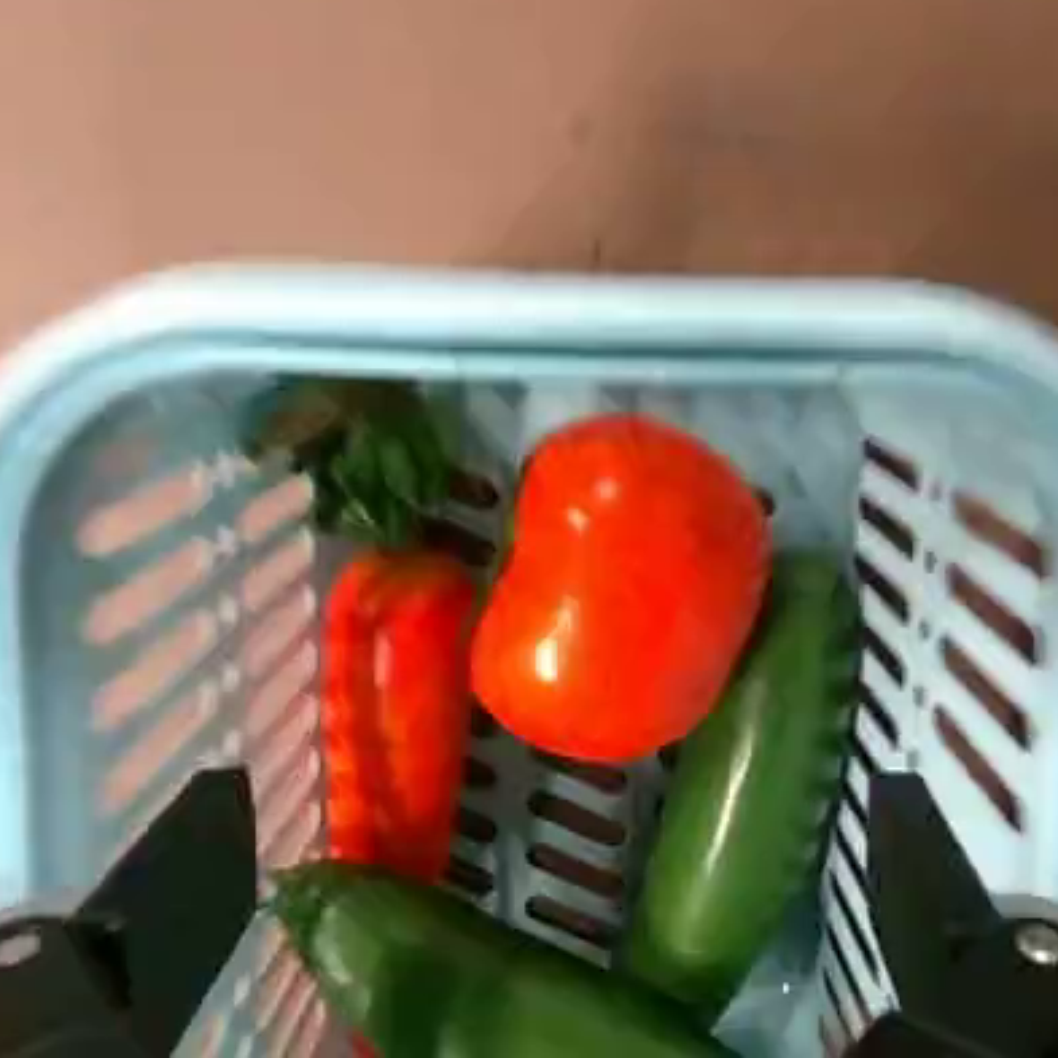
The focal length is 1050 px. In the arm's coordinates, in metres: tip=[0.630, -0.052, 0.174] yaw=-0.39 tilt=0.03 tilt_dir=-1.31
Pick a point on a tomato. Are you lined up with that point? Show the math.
Tomato: pixel (625, 601)
Spot straight below the gripper: (582, 612)
Gap right in the picture ≈ 0.010 m
Gap up in the picture ≈ 0.002 m
Picture right, in the arm's axes = (cos(yaw), sin(yaw)) = (cos(-0.39), sin(-0.39)) = (0.925, -0.380)
Picture up, in the arm's axes = (-sin(yaw), cos(yaw)) = (0.380, 0.925)
Move = gap right · picture right + gap up · picture up = 0.010 · (0.925, -0.380) + 0.002 · (0.380, 0.925) = (0.010, -0.002) m
New position = tip + move = (0.630, -0.052) + (0.010, -0.002) = (0.640, -0.054) m
Distance to move = √(0.010² + (-0.002)²) = 0.010 m
Lined up (within 0.02 m)? 0.010 < 0.02, so yes
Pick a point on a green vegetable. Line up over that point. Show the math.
Green vegetable: pixel (763, 763)
Spot straight below the gripper: (582, 612)
Gap right in the picture ≈ 0.047 m
Gap up in the picture ≈ -0.056 m
Picture right, in the arm's axes = (cos(yaw), sin(yaw)) = (cos(-0.39), sin(-0.39)) = (0.925, -0.380)
Picture up, in the arm's axes = (-sin(yaw), cos(yaw)) = (0.380, 0.925)
Move = gap right · picture right + gap up · picture up = 0.047 · (0.925, -0.380) + (-0.056) · (0.380, 0.925) = (0.022, -0.070) m
New position = tip + move = (0.630, -0.052) + (0.022, -0.070) = (0.652, -0.122) m
Distance to move = √(0.022² + (-0.070)²) = 0.073 m
Lined up before the move (within 0.02 m)? 0.073 ≥ 0.02, so no
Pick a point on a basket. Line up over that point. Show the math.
Basket: pixel (122, 574)
Spot straight below the gripper: (582, 612)
Gap right in the picture ≈ -0.084 m
Gap up in the picture ≈ 0.021 m
Picture right, in the arm's axes = (cos(yaw), sin(yaw)) = (cos(-0.39), sin(-0.39)) = (0.925, -0.380)
Picture up, in the arm's axes = (-sin(yaw), cos(yaw)) = (0.380, 0.925)
Move = gap right · picture right + gap up · picture up = -0.084 · (0.925, -0.380) + 0.021 · (0.380, 0.925) = (-0.070, 0.051) m
New position = tip + move = (0.630, -0.052) + (-0.070, 0.051) = (0.560, -0.001) m
Distance to move = √((-0.070)² + 0.051²) = 0.087 m
Lined up before the move (within 0.02 m)? 0.087 ≥ 0.02, so no
